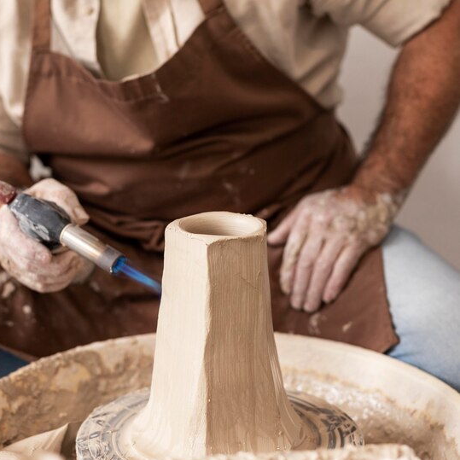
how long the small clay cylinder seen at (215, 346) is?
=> 0.8ft
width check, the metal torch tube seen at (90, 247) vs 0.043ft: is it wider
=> Yes
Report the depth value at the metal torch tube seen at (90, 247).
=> 4.1ft
